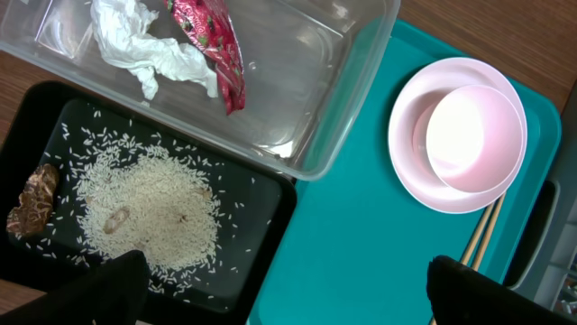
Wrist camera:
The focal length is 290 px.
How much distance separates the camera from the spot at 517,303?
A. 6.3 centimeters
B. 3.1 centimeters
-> A
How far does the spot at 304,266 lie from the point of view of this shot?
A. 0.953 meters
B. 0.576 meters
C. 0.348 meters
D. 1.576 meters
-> C
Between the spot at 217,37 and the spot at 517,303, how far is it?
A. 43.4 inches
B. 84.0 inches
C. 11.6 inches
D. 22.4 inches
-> C
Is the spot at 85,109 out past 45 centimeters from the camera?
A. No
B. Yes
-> A
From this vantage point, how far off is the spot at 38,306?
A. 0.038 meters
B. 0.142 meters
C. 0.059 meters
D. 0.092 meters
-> C
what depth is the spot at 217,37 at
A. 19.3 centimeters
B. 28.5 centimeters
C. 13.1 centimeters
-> B
